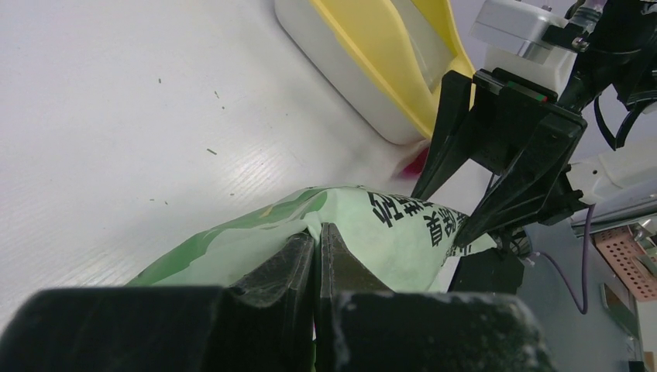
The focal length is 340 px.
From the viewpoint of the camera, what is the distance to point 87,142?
11.56 inches

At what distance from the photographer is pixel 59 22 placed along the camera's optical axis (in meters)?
0.320

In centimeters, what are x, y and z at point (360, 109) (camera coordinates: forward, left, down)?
(51.7, -4.2, -12.3)

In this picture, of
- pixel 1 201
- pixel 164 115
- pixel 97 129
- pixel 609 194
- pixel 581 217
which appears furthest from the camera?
pixel 581 217

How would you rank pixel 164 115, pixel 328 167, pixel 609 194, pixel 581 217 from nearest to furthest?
1. pixel 164 115
2. pixel 328 167
3. pixel 609 194
4. pixel 581 217

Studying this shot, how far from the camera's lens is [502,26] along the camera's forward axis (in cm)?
20.2

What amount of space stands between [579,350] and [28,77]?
0.907 m

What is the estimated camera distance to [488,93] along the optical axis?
26.6 cm

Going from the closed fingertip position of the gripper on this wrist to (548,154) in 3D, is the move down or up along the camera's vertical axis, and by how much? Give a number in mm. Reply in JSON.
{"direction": "up", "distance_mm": 40}

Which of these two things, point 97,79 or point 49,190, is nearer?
point 49,190

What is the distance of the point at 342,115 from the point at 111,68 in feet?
0.962

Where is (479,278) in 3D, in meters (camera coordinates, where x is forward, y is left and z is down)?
(0.540, -0.237, 0.143)

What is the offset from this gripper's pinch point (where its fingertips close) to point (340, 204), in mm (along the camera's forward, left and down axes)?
(26, -9, -9)

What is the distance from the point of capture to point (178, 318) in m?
0.032

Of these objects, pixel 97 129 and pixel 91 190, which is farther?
pixel 97 129

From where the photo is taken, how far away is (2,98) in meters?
0.271

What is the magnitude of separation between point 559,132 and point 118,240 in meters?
0.342

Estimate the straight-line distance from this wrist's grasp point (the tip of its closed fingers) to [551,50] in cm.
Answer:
17.8

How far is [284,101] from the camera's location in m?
0.450

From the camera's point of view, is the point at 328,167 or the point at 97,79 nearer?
the point at 97,79

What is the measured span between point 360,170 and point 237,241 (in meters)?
0.348

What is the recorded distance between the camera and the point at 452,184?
605 millimetres

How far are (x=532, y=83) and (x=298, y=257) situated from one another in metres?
0.224

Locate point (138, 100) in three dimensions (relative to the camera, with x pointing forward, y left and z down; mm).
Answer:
(335, 196, -90)

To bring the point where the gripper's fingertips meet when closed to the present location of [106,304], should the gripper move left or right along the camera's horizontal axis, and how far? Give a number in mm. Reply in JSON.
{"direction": "left", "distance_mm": 18}

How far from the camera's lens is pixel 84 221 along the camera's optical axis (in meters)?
0.270

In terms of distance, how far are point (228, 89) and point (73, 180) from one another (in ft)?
0.632
